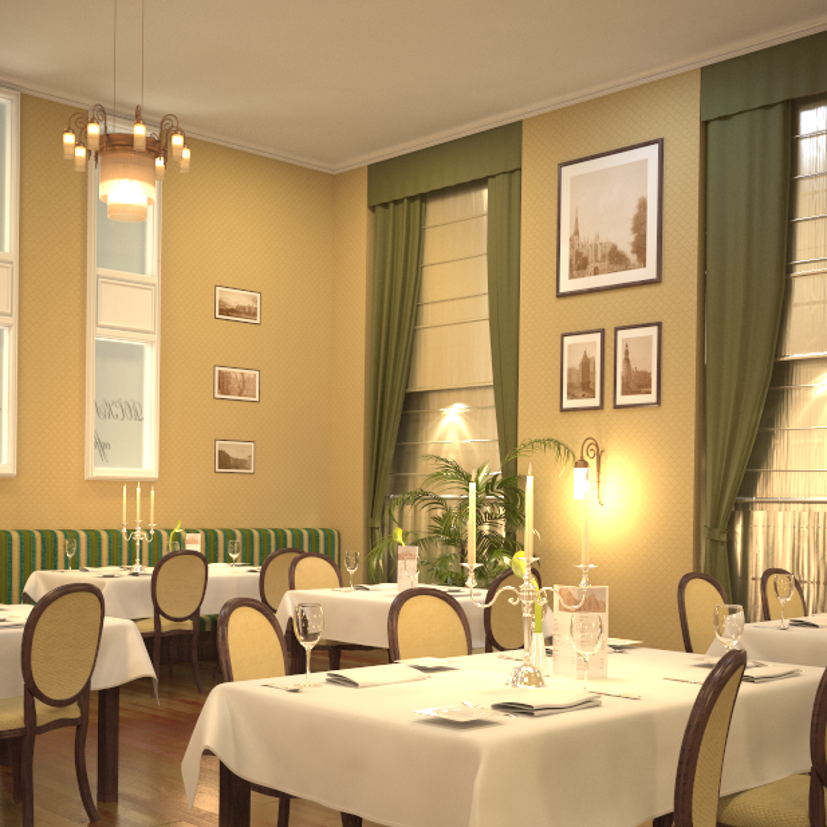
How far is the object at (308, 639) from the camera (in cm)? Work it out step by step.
Opposite edges: (308, 603), (308, 686)
Physical size: about 23.5 cm
Size in the image = 686 - 603 = 83 px
Focal length: about 1190 px
Depth = focal length * physical size / size in the image = 1190 * 23.5 / 83 = 336.9 cm
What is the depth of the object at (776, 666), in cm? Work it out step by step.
Opposite edges: (747, 669), (800, 669)
Physical size: about 17.1 cm
Size in the image = 800 - 747 = 53 px
Depth = focal length * physical size / size in the image = 1190 * 17.1 / 53 = 383.9 cm
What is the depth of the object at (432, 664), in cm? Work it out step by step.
Opposite edges: (406, 665), (452, 665)
Physical size: about 14.3 cm
Size in the image = 452 - 406 = 46 px
Depth = focal length * physical size / size in the image = 1190 * 14.3 / 46 = 369.9 cm
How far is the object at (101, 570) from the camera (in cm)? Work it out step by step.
Opposite edges: (81, 570), (120, 570)
Physical size: about 28.3 cm
Size in the image = 120 - 81 = 39 px
Depth = focal length * physical size / size in the image = 1190 * 28.3 / 39 = 863.5 cm
